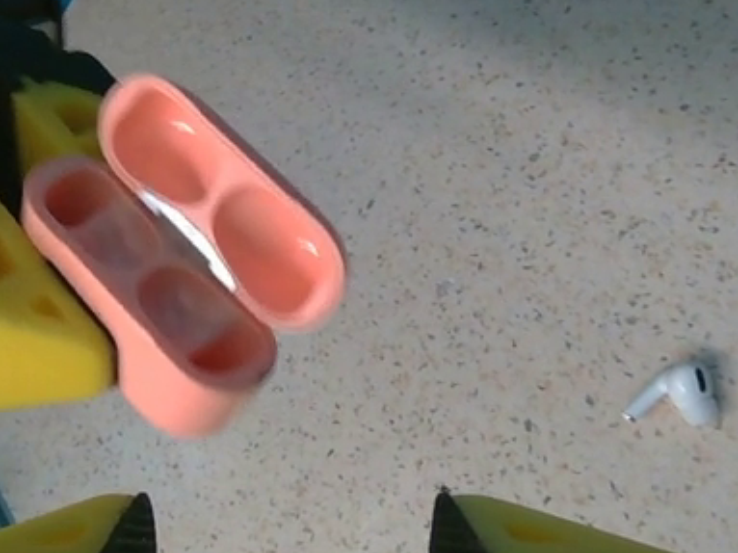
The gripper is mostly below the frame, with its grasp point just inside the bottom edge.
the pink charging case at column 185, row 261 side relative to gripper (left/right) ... left
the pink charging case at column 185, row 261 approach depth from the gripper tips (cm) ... 5.9
